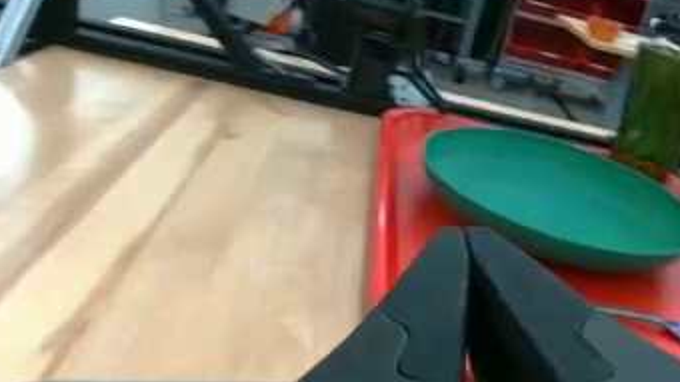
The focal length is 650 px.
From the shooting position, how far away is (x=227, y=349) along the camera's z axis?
35.1 centimetres

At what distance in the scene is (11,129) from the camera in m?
0.53

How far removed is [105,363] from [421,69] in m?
0.54

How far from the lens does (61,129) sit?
54.7cm

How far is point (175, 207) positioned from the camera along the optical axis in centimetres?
47.2

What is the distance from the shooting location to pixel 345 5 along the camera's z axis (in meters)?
0.71

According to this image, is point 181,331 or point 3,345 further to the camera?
point 181,331

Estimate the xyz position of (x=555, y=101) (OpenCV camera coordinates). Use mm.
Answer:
(1395, -582, 4039)

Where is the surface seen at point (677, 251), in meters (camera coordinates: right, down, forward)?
(0.255, 0.046, 0.471)

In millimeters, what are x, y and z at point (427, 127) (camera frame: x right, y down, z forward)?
(97, -71, 703)

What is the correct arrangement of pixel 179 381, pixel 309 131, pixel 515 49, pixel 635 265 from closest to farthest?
1. pixel 179 381
2. pixel 635 265
3. pixel 309 131
4. pixel 515 49

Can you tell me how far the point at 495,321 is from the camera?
80 millimetres

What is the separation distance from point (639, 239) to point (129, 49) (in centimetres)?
56.9

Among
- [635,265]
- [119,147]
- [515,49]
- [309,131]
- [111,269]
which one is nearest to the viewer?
[111,269]

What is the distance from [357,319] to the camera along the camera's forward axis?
15.66 inches

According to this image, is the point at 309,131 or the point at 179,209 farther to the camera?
the point at 309,131

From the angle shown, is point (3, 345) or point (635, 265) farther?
point (635, 265)

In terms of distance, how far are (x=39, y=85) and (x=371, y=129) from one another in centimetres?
32.8

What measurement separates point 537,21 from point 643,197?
3641 millimetres

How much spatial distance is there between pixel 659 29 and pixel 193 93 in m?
2.45

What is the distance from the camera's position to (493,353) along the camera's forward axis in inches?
3.26

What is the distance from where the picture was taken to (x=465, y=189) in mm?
578

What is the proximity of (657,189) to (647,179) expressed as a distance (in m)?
0.01
